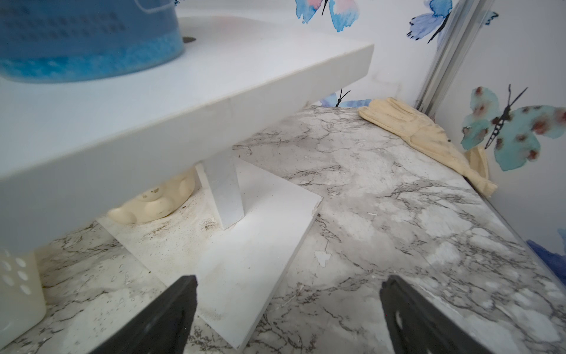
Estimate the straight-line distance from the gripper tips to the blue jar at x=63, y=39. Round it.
5 inches
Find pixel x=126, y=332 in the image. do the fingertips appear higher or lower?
higher
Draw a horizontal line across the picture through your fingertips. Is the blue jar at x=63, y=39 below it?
no
